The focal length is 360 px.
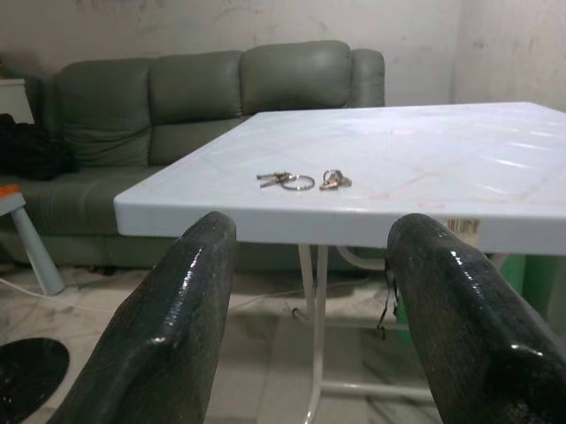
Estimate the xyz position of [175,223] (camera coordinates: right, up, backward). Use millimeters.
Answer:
(-114, -15, -377)

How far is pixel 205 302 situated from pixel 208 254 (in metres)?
0.01

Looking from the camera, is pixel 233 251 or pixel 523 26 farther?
pixel 523 26

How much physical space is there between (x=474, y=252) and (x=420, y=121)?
0.74 meters

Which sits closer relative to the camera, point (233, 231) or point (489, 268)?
point (489, 268)

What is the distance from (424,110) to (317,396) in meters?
0.71

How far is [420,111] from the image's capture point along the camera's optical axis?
856mm

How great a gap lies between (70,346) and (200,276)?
1334mm

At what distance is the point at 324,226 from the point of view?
338mm

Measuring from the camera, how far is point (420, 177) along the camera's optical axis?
16.20 inches

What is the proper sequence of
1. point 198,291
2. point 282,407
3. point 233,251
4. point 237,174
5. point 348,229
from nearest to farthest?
point 198,291
point 233,251
point 348,229
point 237,174
point 282,407

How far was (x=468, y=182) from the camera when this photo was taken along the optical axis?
38.8 centimetres

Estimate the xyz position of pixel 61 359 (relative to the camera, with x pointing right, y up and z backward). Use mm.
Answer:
(-670, -453, -1073)

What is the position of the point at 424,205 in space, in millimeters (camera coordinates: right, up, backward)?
(131, 3, -335)

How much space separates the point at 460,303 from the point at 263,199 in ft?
1.02

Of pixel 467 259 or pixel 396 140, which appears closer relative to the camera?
pixel 467 259

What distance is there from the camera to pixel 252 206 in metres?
0.35

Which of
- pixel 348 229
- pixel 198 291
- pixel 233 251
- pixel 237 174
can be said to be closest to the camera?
pixel 198 291

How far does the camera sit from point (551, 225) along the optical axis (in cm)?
30.6

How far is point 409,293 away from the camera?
85 mm

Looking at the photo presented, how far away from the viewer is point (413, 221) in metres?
0.09

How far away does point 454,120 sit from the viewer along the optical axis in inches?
28.82

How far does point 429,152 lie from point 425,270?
483 millimetres
